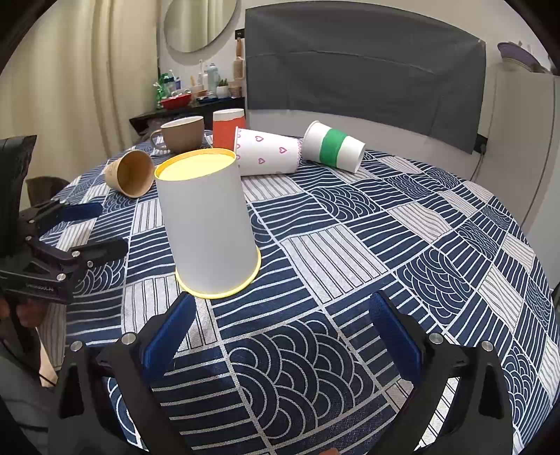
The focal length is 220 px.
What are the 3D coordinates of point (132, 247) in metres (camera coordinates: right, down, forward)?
(-0.156, 0.015, 0.191)

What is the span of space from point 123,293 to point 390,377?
0.215 m

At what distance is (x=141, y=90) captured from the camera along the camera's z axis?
89.8cm

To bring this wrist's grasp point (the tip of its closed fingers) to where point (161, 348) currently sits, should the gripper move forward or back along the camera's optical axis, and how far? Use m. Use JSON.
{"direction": "back", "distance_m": 0.063}

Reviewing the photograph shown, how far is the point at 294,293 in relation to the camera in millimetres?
158

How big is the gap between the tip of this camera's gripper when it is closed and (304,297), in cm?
3.3

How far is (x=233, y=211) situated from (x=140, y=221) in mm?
172

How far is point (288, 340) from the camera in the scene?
0.128m

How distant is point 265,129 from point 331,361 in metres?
1.127

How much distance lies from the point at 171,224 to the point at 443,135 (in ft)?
3.486

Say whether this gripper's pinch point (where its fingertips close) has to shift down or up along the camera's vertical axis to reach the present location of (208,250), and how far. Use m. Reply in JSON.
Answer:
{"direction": "up", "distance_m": 0.026}

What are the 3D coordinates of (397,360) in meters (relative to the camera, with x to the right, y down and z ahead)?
(0.050, 0.054, 0.070)

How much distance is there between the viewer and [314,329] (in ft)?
0.441

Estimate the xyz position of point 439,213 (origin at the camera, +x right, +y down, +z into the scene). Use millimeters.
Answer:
(232, -29, 248)

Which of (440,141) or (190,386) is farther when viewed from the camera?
(440,141)

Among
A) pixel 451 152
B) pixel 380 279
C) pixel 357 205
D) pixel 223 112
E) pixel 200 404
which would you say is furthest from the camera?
pixel 451 152

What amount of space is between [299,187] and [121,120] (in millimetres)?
1238

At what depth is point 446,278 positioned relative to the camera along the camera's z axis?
16.0 centimetres

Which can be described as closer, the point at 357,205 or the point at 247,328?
the point at 247,328

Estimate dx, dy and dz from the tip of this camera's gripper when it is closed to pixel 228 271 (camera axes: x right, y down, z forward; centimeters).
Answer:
(-3.6, -1.1, 1.6)

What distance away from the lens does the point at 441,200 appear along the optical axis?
280 mm

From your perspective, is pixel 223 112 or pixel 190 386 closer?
pixel 190 386

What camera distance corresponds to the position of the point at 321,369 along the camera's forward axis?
0.112 m

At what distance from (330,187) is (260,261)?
0.536ft

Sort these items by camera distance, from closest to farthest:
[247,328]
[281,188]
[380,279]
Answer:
[247,328] → [380,279] → [281,188]

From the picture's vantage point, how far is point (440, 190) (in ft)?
1.008

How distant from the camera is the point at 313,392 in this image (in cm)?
10.0
